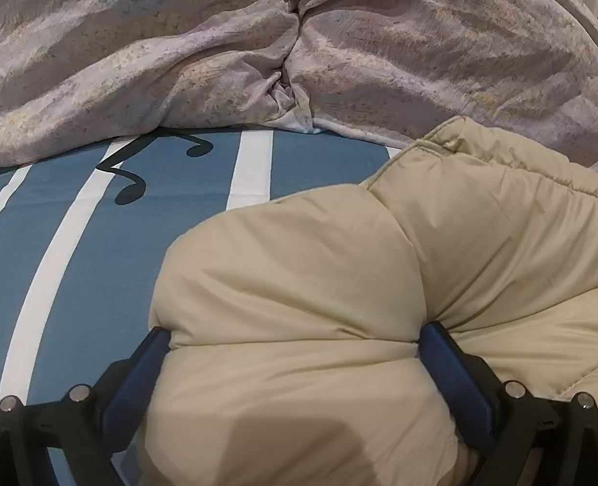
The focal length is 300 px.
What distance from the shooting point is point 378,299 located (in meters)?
0.088

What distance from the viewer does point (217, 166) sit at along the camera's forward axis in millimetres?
223

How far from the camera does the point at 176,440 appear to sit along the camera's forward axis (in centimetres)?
6.5

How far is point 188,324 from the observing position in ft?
0.291

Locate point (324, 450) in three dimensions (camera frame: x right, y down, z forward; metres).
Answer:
(0.007, 0.054, 0.063)

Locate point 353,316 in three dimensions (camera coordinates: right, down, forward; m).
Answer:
(0.016, 0.022, 0.086)

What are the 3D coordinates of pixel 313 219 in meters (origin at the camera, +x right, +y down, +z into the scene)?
(0.004, -0.007, 0.090)

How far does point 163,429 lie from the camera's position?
6.8 cm

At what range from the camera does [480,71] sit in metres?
0.203

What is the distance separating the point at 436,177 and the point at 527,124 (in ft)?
0.825

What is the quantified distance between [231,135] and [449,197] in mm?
216

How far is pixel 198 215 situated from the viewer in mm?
188

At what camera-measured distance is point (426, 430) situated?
6.8 cm

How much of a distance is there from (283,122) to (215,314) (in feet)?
0.720

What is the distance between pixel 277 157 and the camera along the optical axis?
23.6 cm

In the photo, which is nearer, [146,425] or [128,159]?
[146,425]

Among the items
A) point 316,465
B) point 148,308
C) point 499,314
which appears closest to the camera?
point 316,465

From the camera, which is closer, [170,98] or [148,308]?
[148,308]

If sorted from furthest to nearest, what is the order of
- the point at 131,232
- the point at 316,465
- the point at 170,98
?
1. the point at 170,98
2. the point at 131,232
3. the point at 316,465

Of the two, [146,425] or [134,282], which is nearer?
[146,425]

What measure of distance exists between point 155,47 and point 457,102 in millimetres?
273

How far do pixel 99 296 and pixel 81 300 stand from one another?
13 mm
